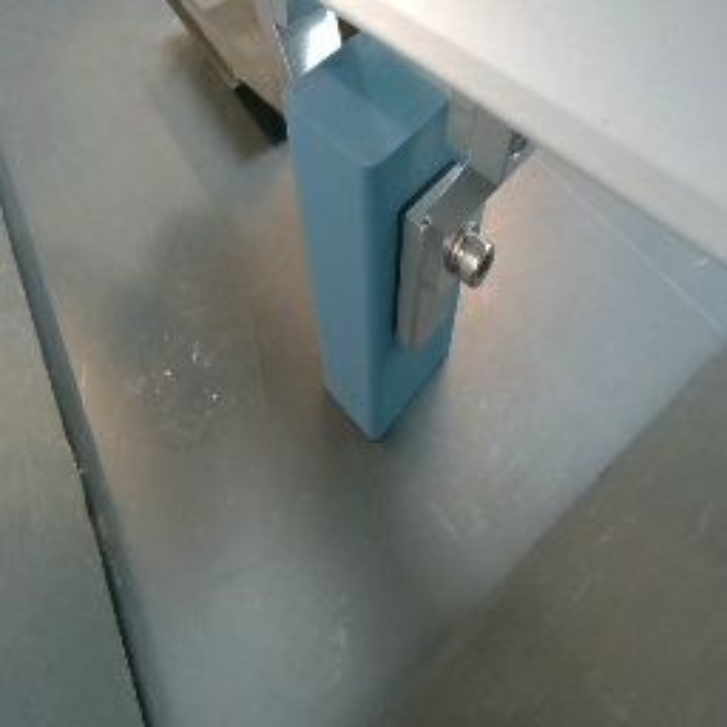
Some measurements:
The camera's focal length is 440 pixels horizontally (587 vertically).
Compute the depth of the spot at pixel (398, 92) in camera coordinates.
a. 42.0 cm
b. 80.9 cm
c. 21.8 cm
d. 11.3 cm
d
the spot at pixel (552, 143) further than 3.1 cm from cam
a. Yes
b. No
a
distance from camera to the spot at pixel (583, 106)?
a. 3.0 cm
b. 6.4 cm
b
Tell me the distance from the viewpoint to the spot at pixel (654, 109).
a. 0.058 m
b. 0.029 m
a
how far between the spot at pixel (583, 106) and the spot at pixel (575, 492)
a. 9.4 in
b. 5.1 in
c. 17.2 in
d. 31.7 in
b
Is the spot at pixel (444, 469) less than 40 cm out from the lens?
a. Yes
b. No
a
